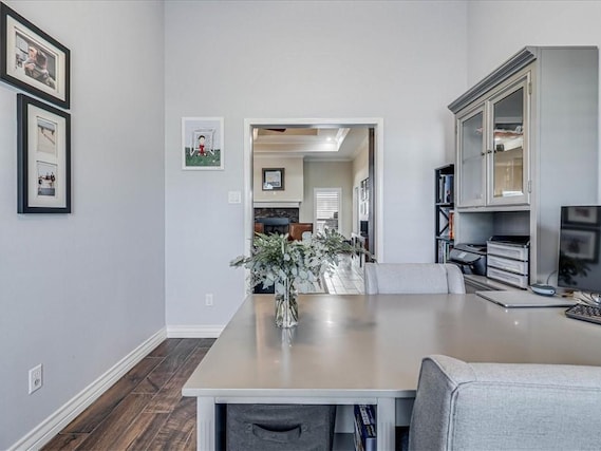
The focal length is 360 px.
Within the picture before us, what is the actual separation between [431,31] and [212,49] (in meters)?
1.99

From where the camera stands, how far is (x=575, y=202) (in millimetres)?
1806

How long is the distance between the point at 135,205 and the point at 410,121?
96.6 inches

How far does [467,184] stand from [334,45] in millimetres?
1758

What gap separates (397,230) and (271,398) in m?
2.74

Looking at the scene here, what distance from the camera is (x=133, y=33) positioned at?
275 centimetres

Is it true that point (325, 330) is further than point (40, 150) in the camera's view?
No

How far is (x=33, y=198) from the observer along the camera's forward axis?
5.62 ft

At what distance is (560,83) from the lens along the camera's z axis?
1.79 meters

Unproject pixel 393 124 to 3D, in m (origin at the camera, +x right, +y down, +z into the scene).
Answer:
(0.85, -0.93, 3.29)

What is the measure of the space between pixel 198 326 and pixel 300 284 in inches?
98.3

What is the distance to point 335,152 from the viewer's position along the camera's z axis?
28.4 ft

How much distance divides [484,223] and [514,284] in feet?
2.66

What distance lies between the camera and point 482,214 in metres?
2.72

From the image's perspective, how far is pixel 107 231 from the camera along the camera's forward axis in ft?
7.81

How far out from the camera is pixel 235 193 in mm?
3333

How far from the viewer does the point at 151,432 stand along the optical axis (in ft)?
6.10

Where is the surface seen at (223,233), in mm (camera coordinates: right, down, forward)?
(-713, 79, 3351)

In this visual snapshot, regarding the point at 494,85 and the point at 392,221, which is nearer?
the point at 494,85

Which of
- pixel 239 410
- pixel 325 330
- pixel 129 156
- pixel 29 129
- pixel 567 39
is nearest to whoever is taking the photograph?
pixel 239 410

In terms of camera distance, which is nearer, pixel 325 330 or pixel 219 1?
pixel 325 330

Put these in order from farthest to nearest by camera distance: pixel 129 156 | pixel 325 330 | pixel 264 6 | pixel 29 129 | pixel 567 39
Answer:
1. pixel 264 6
2. pixel 129 156
3. pixel 567 39
4. pixel 29 129
5. pixel 325 330

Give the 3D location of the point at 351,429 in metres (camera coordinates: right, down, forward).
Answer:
(0.14, 0.58, 1.02)
